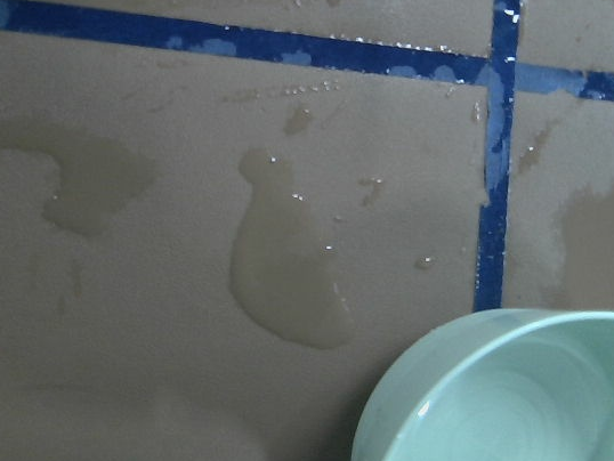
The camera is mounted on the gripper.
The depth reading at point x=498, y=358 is 18 cm.
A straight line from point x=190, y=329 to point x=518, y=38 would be 15 cm long.
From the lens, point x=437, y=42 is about 18 cm away.
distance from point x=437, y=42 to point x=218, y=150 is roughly 8 cm
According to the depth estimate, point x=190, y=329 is 17 cm from the camera.
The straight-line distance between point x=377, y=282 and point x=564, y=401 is 8 cm.
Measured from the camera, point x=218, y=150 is 17 cm away.
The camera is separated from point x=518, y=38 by 18 cm.
